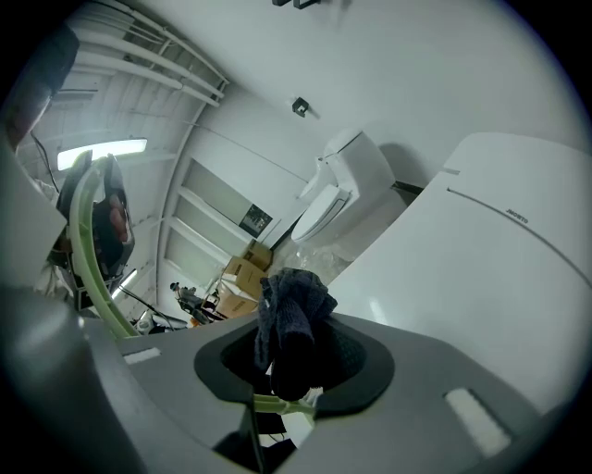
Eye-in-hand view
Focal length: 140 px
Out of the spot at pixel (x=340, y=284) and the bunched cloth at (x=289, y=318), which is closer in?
bunched cloth at (x=289, y=318)

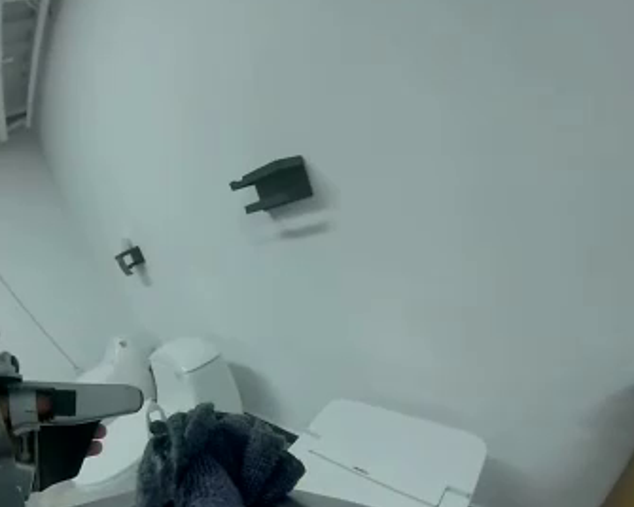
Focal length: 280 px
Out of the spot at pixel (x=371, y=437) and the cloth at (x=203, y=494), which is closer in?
cloth at (x=203, y=494)

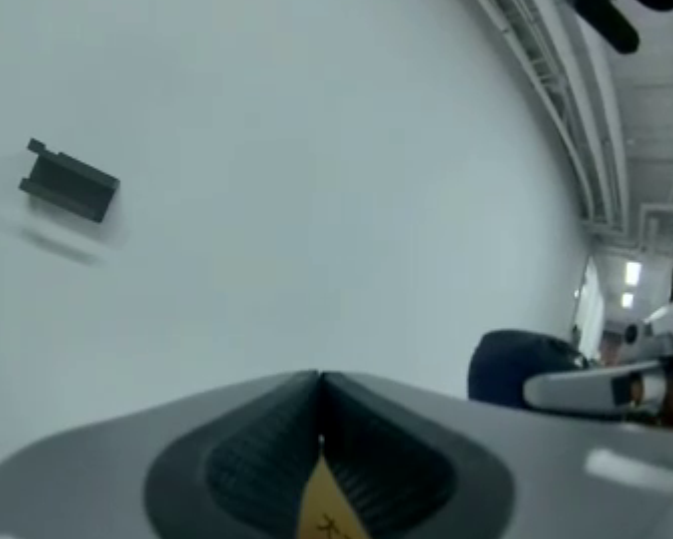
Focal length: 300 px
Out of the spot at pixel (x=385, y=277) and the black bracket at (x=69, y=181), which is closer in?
black bracket at (x=69, y=181)

